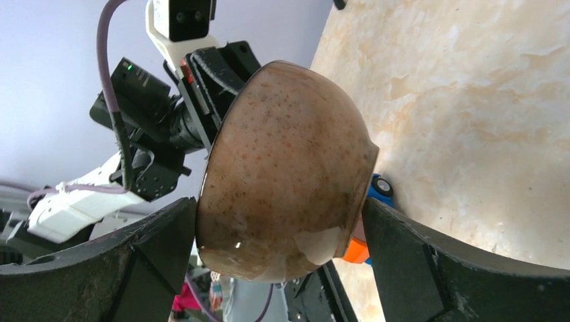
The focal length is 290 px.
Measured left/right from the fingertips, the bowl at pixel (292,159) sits 0.3 in right.
